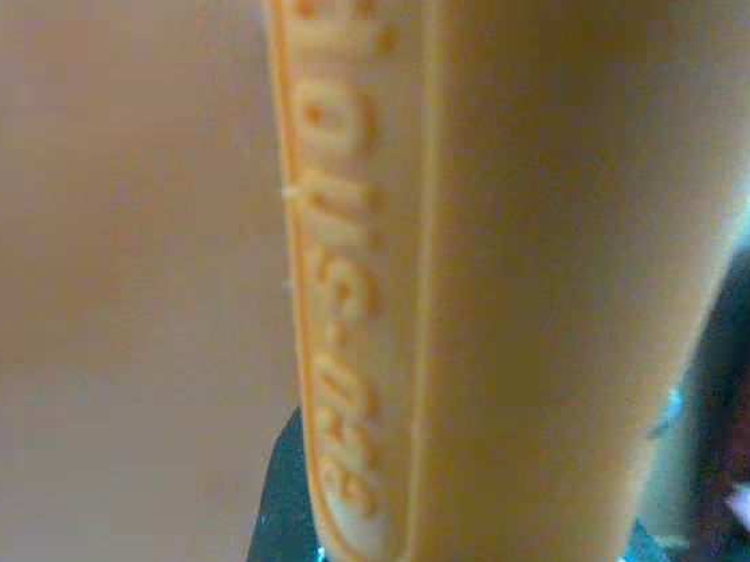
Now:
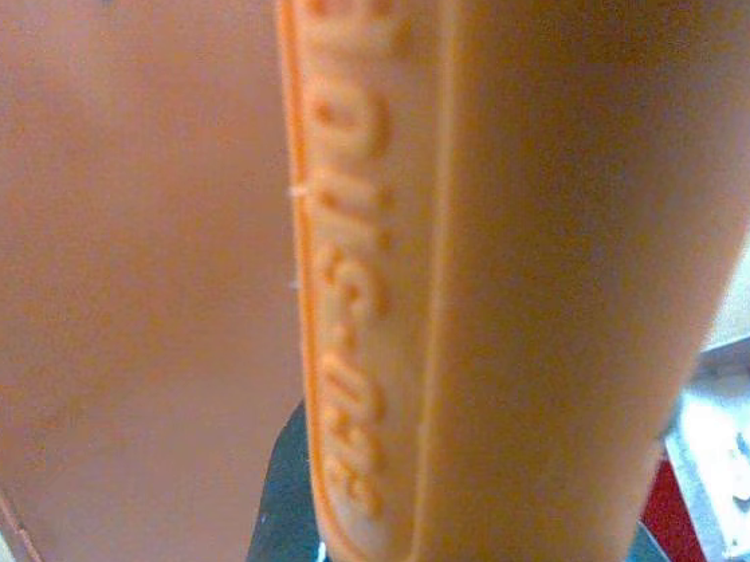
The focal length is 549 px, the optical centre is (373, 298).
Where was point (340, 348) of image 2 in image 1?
moved
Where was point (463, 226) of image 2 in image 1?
moved
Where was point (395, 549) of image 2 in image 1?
moved
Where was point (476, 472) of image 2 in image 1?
moved
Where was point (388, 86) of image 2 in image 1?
moved
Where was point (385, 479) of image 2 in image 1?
moved
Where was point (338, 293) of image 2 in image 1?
moved
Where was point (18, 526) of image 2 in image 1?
out of view
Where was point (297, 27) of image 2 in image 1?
moved
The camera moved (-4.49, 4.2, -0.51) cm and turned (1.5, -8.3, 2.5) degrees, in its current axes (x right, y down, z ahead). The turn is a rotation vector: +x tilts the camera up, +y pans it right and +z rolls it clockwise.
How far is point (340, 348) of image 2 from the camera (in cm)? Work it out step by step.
Match in image 1: it moved, so can't triangulate
Depth ≈ 5.9 cm
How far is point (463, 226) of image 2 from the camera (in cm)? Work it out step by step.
Match in image 1: it moved, so can't triangulate
Depth ≈ 4.7 cm
